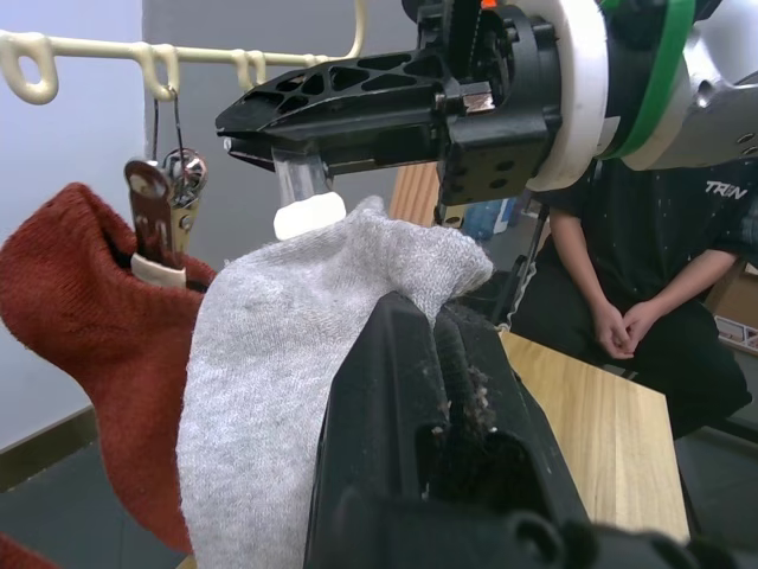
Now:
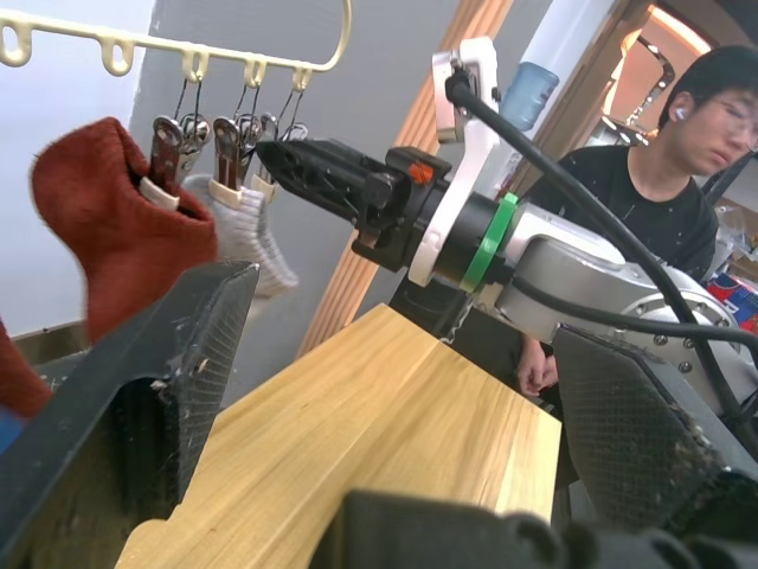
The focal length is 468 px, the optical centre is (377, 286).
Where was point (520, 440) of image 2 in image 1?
[623, 425]
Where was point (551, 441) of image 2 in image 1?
[659, 420]
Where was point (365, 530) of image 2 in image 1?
on the gripper
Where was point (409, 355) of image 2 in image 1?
hidden
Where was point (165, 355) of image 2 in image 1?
on the gripper
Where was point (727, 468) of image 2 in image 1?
on the gripper
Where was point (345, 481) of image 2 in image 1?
hidden
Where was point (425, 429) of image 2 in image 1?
hidden
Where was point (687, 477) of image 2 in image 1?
on the gripper
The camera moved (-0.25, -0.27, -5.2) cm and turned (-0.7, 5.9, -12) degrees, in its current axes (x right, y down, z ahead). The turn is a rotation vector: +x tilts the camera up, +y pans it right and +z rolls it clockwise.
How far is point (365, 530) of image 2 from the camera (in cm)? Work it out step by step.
In image 1: it moves with the camera, so can't triangulate
Depth ≈ 4.0 cm
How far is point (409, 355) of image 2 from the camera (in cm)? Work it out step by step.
In image 1: hidden, so can't triangulate
Depth ≈ 57.1 cm
